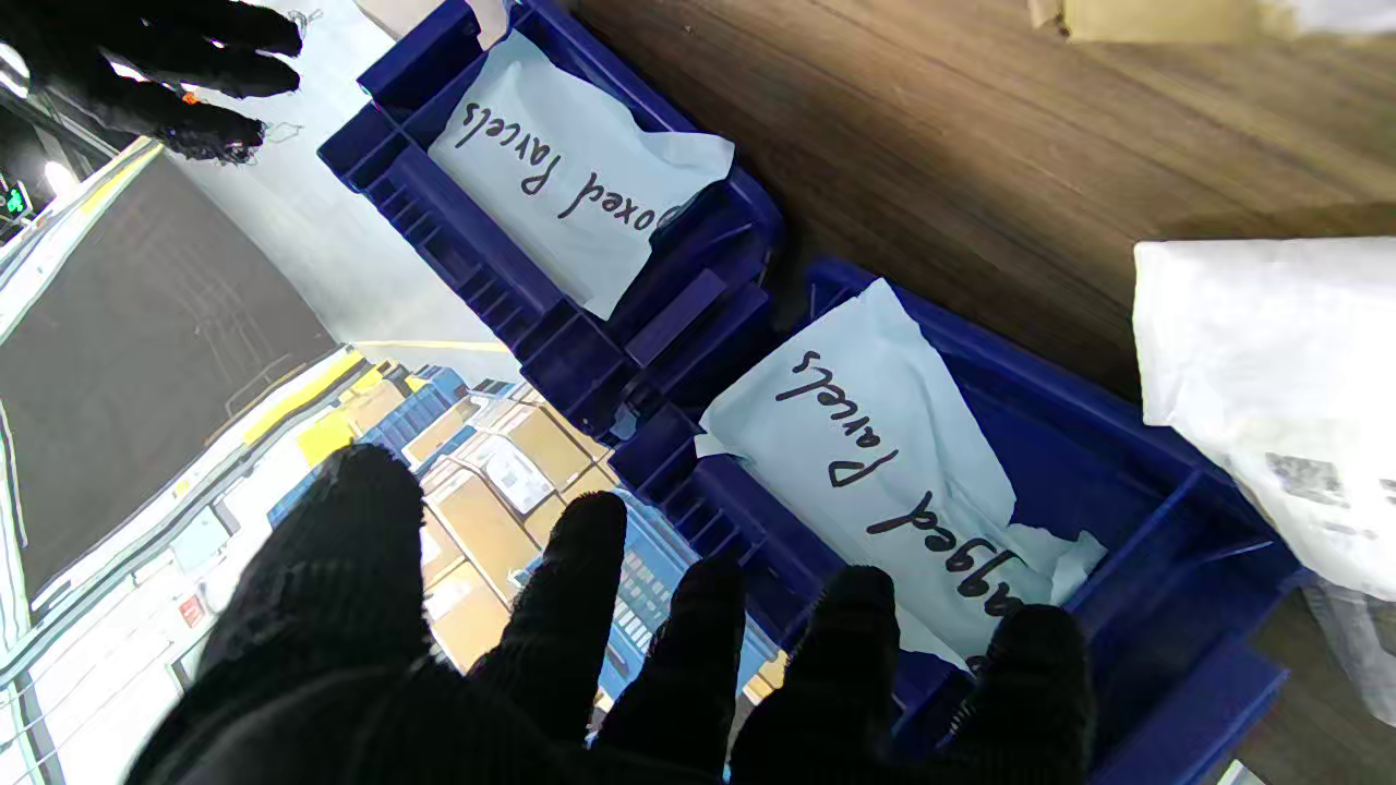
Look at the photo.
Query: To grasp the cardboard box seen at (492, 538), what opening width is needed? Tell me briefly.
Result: The real-world width of the cardboard box seen at (492, 538) is close to 0.053 m.
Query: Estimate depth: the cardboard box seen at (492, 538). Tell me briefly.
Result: From the viewpoint of this photo, the cardboard box seen at (492, 538) is 0.545 m away.
